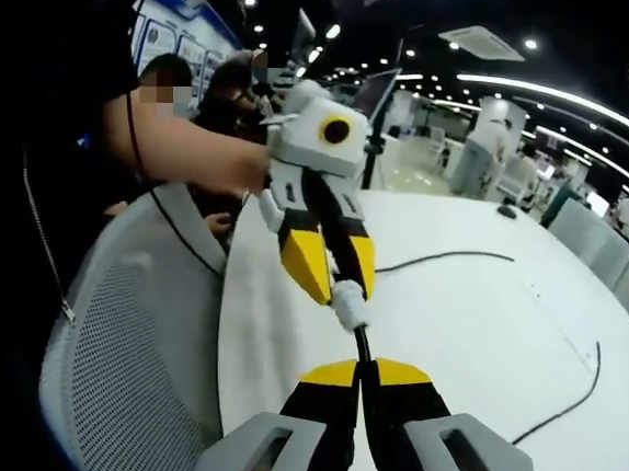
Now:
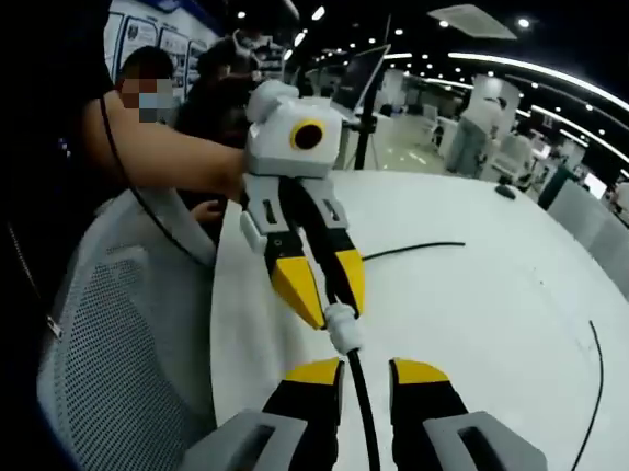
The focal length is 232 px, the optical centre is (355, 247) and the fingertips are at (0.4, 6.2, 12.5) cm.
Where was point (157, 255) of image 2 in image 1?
[169, 257]
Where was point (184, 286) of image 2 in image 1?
[193, 290]
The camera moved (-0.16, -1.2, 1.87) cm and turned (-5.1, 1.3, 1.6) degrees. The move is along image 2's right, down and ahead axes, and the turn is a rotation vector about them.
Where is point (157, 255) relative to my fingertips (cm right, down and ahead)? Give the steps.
Match in image 1: (169, 257)
Lens distortion: significant, but it mostly cancels in the depth
With the camera's turn undone = (169, 257) rotated by (5.1, -1.3, -1.6) degrees = (160, 242)
Parallax in y = 242 - 255 = -13 px
Pixels from centre = 242 - 247 = -5 px
Depth = (focal length · move down - pixels from centre · move ahead) / parallax = (232 · (-1.2) - (-5) · 1.87) / (-13) = (-278.4 - (-9.35)) / (-13) = -269.05 / (-13) = 20.7 cm
Right of the camera ≈ -24.4 cm
Down from the camera ≈ 1.0 cm
From the fingertips = (right, down, depth) - fingertips = (-24.4, 1.0, 20.7) - (0.4, 6.2, 12.5) = (-24.8, -5.2, 8.2) cm
Between the fingers? no
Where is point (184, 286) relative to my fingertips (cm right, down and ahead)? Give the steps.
Match in image 1: (193, 290)
Lens distortion: too large to triangulate
Depth ≈ 23.6 cm
Right of the camera ≈ -22.0 cm
Down from the camera ≈ 5.0 cm
From the fingertips = (right, down, depth) - fingertips = (-22.0, 5.0, 23.6) - (0.4, 6.2, 12.5) = (-22.4, -1.2, 11.1) cm
Between the fingers? no
